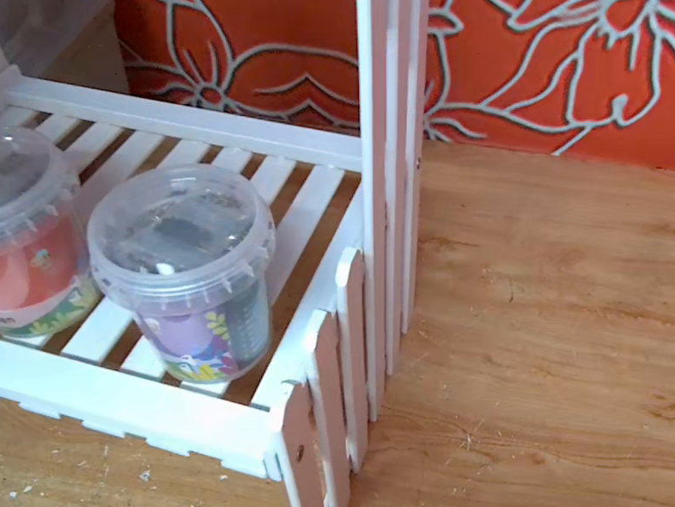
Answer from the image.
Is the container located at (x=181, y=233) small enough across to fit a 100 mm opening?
Yes.
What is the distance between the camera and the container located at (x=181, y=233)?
Around 234 mm.
